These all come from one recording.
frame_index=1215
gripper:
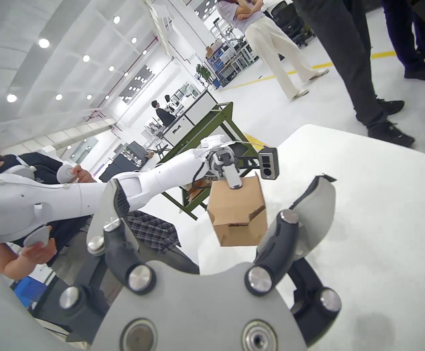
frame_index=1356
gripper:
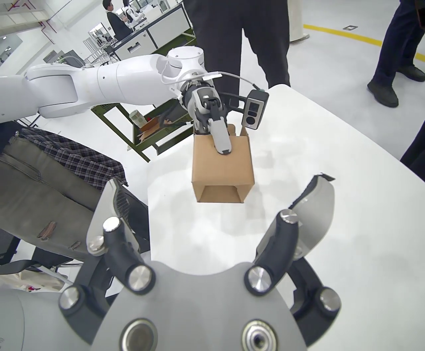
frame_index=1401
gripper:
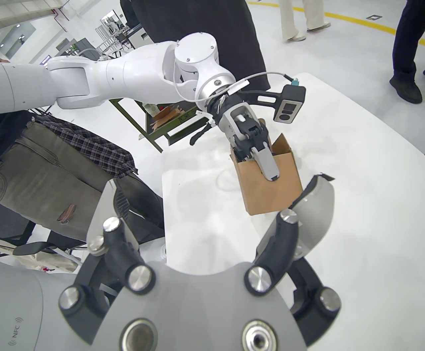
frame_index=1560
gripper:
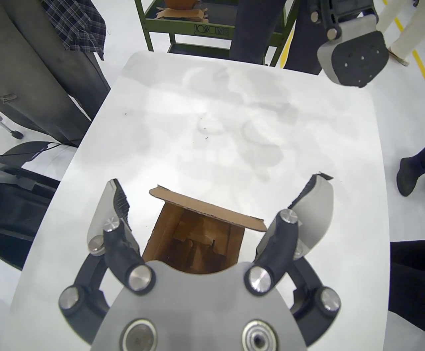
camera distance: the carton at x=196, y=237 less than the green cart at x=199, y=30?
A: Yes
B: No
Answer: A
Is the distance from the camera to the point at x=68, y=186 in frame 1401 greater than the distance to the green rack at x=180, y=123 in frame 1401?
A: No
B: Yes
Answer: A
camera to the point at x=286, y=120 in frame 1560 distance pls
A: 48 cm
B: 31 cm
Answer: B
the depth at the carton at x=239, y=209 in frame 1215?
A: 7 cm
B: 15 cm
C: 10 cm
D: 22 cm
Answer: D
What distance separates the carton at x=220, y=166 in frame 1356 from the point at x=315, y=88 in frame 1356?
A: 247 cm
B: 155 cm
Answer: B
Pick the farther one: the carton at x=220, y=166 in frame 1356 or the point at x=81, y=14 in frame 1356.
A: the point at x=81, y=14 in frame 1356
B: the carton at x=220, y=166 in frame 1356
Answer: A
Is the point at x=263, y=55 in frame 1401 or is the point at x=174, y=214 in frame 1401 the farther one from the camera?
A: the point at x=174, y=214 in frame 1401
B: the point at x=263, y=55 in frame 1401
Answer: B
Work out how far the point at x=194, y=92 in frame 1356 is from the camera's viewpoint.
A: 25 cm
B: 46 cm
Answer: A
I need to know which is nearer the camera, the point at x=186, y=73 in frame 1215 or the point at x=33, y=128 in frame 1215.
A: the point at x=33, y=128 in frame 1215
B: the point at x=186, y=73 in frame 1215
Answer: A
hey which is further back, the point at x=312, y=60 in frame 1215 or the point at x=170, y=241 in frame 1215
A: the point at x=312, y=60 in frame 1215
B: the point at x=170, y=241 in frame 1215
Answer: A
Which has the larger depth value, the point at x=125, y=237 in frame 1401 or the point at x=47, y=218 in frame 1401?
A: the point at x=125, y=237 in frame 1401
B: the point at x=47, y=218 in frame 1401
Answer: B
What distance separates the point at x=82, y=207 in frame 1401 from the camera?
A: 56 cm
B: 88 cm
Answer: A
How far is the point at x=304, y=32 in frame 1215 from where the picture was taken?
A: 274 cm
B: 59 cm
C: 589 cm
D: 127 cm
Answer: A
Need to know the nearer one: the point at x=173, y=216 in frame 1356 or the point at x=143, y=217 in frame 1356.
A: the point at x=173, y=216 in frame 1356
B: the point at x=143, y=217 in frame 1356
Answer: A
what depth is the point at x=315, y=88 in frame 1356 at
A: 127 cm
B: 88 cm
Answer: A
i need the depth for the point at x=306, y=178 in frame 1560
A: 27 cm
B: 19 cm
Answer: A
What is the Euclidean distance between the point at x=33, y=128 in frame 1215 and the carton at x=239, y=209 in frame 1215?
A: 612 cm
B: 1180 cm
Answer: A
